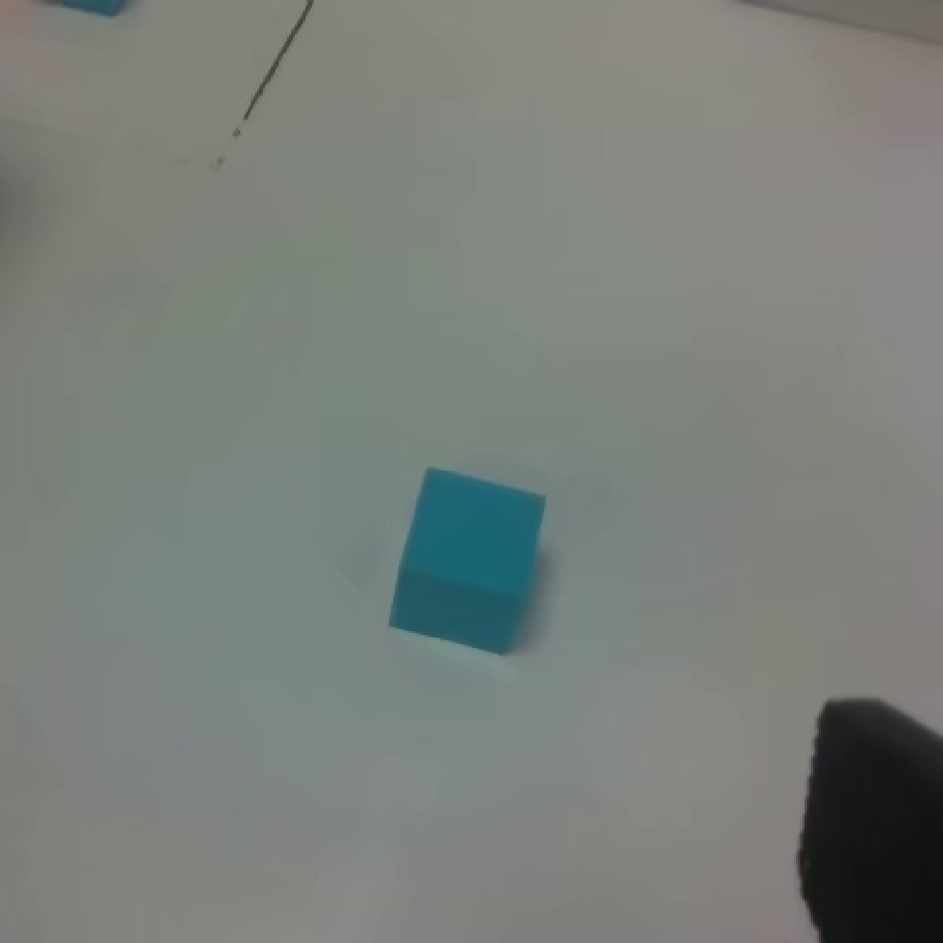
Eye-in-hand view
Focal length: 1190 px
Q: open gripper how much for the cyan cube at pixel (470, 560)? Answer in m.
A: About 0.042m, judging by the image.
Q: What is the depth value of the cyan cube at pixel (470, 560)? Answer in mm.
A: Approximately 376mm.
